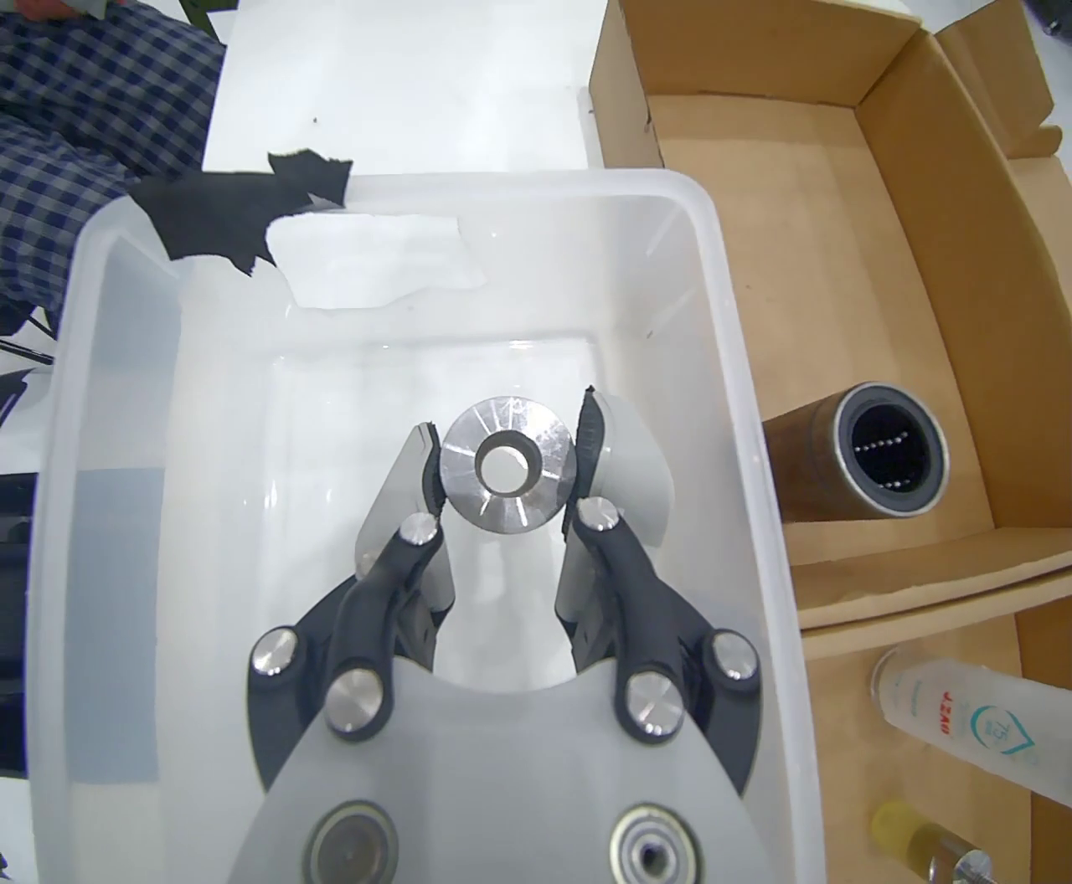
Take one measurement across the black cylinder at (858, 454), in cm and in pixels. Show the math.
Physical size ≈ 4.7 cm
Edges: (845, 390), (871, 518)
Apparent size = √((871 − 845)² + (518 − 390)²) = 131 px
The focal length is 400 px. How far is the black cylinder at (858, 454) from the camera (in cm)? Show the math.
Distance from the camera = focal length × physical size ÷ apparent size = 400 × 4.7 ÷ 131 = 14.4 cm
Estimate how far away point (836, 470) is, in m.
0.136
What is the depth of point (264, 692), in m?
0.063
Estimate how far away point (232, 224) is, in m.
0.124
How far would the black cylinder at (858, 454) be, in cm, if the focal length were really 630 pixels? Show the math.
Distance from the camera = focal length × physical size ÷ apparent size = 630 × 4.7 ÷ 131 = 22.6 cm
